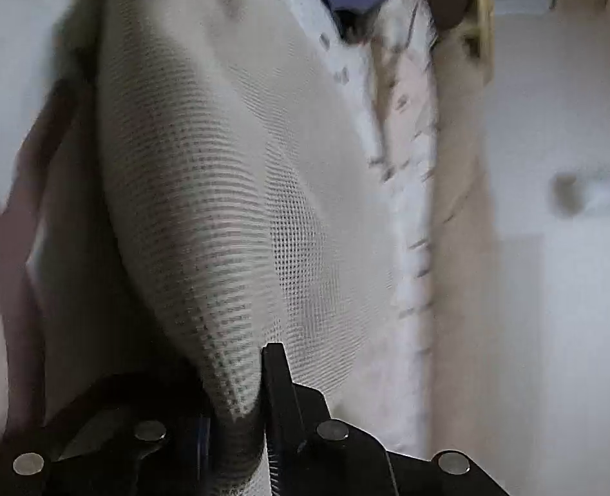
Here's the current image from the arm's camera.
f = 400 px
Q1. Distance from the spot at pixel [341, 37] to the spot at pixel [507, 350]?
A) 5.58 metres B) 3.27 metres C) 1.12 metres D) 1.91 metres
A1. C

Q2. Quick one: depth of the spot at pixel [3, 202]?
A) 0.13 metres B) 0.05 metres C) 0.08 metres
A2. C

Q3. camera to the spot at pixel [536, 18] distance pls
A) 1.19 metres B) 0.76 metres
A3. A

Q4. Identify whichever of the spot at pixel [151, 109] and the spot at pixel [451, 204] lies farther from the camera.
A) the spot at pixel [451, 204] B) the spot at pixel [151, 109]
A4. A

